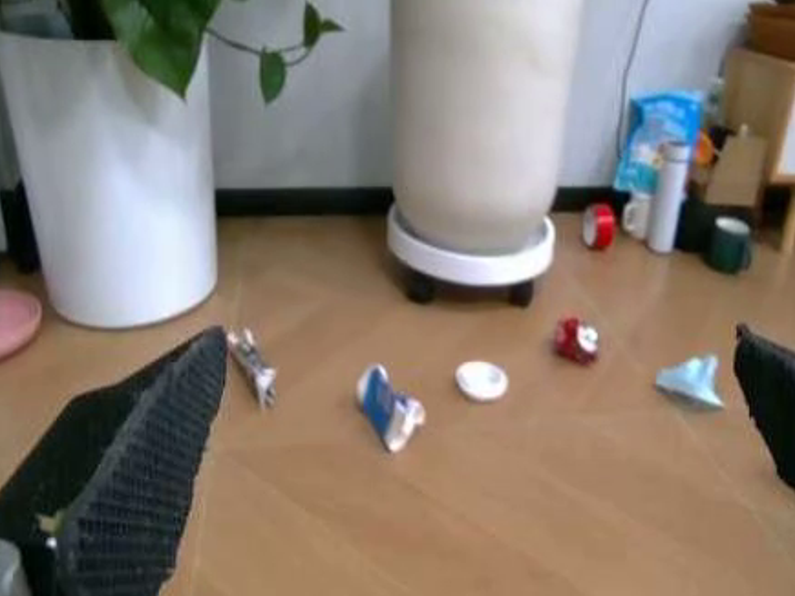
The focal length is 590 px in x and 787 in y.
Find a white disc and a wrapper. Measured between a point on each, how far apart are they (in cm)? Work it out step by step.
White disc: at (479, 377), depth ≈ 108.1 cm
Wrapper: at (390, 408), depth ≈ 94.7 cm
Gap across the image ≈ 16.1 cm
Depth gap = 108.1 − 94.7 = 13.4 cm
Total distance = √(gap across the image² + depth gap²) = √(16.1² + 13.4²) = 20.9 cm
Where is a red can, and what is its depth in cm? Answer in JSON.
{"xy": [574, 339], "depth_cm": 114.3}
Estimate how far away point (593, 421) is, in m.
1.03
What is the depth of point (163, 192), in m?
1.10
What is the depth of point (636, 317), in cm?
131.8
